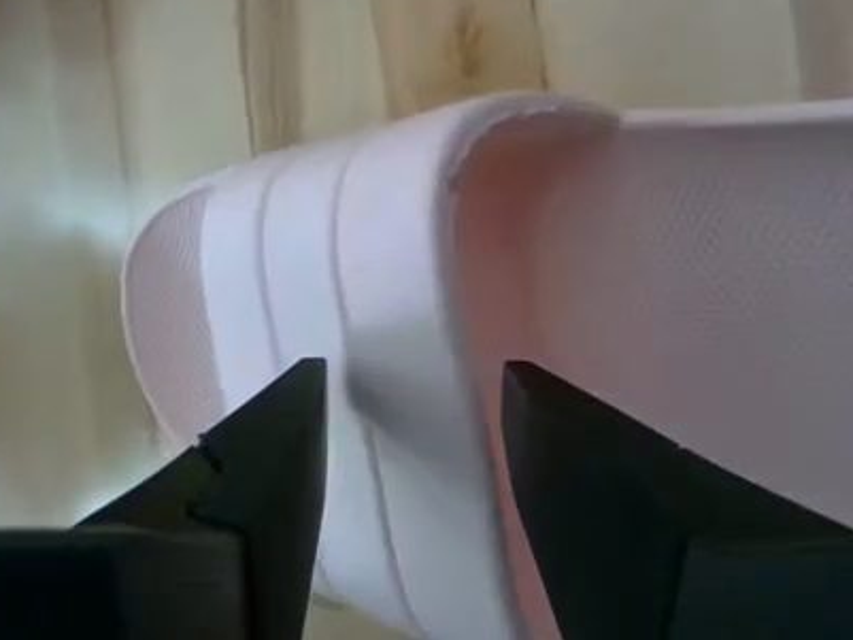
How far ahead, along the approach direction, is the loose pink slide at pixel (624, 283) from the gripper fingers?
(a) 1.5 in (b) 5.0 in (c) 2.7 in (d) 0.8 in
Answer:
a
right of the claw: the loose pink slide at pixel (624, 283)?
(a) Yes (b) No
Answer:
a
